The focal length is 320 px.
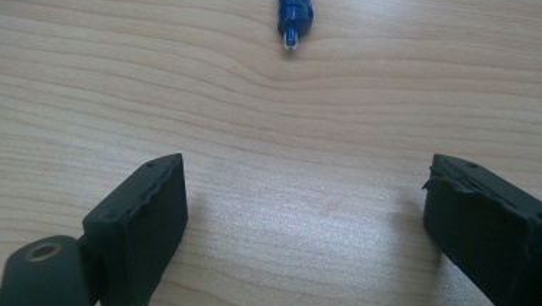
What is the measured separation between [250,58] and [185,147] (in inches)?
2.00

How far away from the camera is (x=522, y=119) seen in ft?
0.40

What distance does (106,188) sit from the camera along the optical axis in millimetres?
111

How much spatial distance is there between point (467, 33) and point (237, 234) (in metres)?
0.14

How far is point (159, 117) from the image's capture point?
0.12 metres

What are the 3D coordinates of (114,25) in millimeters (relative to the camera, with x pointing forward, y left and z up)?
(152, 75, 61)

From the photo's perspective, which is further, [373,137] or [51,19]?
[51,19]

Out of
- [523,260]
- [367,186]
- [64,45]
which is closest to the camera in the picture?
[523,260]

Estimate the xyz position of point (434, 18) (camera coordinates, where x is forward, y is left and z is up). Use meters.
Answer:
(0.149, -0.079, 0.065)

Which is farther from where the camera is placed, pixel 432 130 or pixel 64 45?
pixel 64 45

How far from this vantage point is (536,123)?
0.12 meters

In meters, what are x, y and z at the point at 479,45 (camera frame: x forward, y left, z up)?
(0.140, -0.095, 0.049)

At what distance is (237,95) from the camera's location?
0.13 meters

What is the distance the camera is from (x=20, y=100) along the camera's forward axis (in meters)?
0.13

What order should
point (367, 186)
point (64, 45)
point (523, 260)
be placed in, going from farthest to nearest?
point (64, 45) → point (367, 186) → point (523, 260)

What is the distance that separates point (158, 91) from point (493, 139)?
134 millimetres

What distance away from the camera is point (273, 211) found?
106 millimetres

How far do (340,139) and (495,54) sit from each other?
0.09 meters

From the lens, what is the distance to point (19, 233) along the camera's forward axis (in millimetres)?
104

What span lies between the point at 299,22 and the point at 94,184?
0.10m

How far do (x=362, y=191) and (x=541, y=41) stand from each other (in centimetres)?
11.7

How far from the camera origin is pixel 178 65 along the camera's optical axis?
13.8 cm

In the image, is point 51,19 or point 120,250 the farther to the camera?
point 51,19
